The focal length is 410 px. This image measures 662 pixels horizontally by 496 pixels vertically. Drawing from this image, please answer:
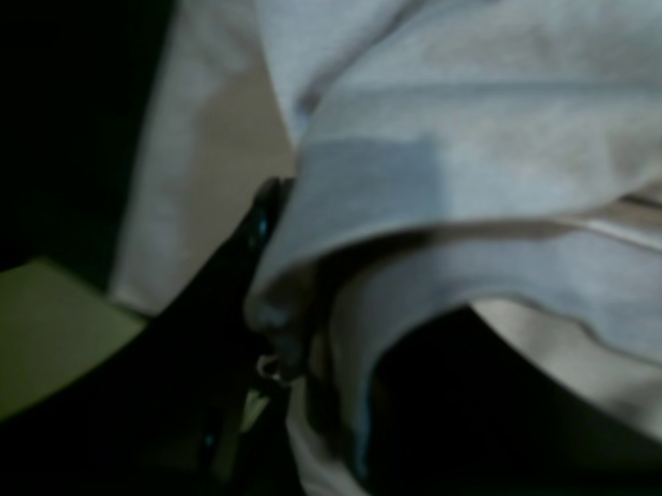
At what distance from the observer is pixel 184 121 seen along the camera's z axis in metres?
0.159

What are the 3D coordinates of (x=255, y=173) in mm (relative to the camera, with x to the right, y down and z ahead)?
(-30, -29, 157)

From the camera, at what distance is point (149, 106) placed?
0.162 meters

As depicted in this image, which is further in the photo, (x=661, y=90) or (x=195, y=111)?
(x=195, y=111)

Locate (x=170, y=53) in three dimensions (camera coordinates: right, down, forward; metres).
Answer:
(-0.062, -0.075, 0.154)

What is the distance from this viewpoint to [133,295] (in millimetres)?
188

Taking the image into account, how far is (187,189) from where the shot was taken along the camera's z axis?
16.6 centimetres

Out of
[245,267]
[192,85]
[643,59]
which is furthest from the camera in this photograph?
[192,85]

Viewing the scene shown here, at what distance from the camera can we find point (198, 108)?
157mm

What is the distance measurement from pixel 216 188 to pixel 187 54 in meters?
0.051

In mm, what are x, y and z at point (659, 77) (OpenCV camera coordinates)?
(93, -49, 117)

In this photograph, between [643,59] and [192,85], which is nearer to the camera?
[643,59]

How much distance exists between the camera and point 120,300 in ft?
0.625

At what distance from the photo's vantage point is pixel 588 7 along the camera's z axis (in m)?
0.114

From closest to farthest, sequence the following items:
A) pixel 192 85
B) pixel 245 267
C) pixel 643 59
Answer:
pixel 245 267
pixel 643 59
pixel 192 85

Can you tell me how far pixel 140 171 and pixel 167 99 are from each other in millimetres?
33

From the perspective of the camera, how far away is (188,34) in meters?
0.150

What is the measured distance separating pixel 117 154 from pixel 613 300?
19.7cm

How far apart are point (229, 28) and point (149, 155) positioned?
0.199 ft

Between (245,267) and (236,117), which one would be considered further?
(236,117)

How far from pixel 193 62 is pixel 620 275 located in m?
0.168

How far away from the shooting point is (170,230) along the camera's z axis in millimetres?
174
